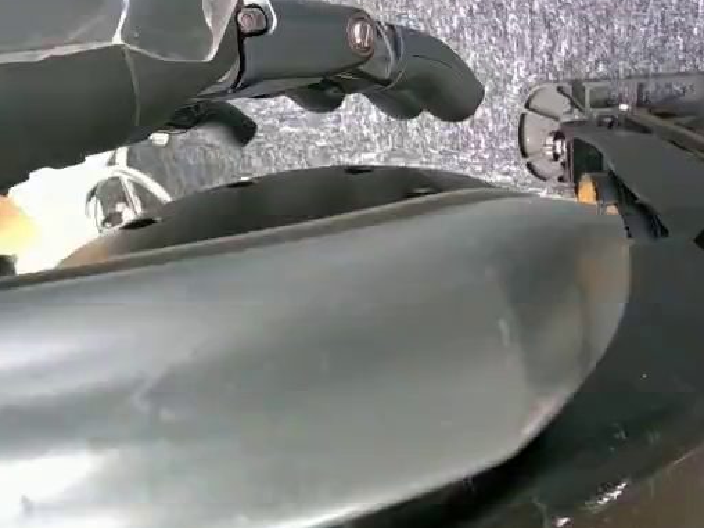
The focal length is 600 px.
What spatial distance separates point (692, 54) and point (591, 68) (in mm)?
86

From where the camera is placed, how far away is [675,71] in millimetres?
563

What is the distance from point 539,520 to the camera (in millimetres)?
108

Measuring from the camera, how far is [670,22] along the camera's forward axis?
55.3cm

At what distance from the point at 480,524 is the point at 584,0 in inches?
23.62

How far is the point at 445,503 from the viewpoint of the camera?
0.338 feet

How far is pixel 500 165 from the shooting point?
69.4 cm

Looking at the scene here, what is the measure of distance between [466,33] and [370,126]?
0.547ft

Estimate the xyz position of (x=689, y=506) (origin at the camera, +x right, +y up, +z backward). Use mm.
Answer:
(71, -51, -130)

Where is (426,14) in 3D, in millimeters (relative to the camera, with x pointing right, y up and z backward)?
(82, 279, -676)

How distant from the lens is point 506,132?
67.5 cm

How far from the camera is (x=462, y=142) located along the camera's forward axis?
70.9cm

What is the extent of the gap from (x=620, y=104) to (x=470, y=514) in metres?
0.564

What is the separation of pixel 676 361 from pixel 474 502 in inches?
2.73

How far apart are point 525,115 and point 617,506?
58.2 cm

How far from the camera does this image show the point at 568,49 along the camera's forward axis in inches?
23.93

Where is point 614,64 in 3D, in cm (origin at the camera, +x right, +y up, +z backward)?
(25.1, 19.1, -58.9)

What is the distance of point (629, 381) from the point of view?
0.450 ft
